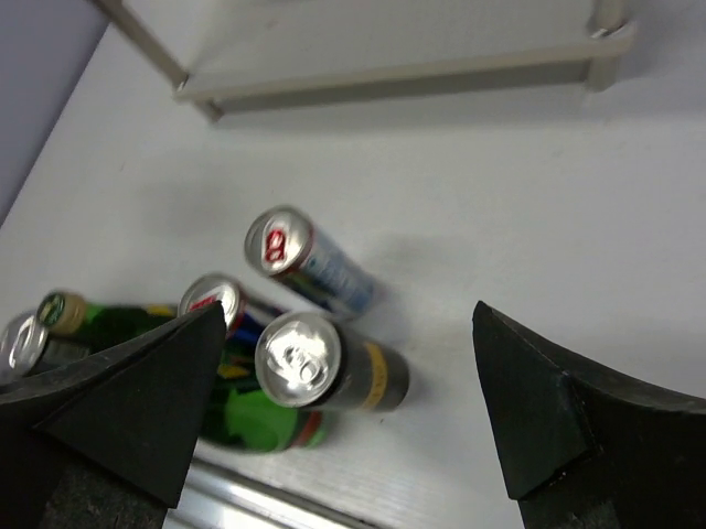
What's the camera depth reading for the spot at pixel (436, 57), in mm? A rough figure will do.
approximately 397 mm

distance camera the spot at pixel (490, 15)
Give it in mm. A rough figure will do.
approximately 391 mm

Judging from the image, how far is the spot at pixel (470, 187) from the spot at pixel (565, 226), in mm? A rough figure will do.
approximately 92 mm

